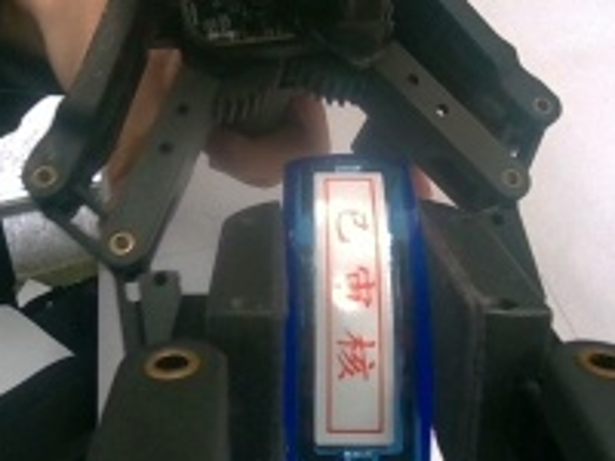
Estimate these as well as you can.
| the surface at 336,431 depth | 8.4 centimeters. |
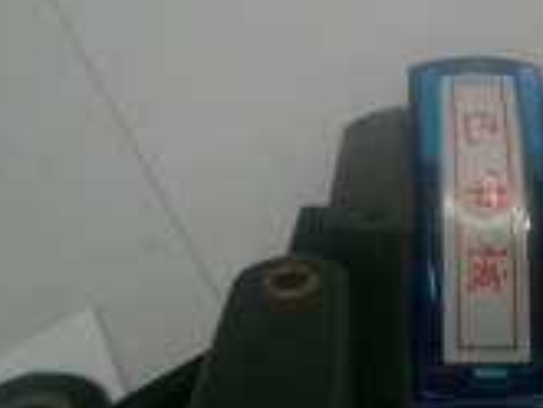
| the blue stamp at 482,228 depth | 8.2 centimeters. |
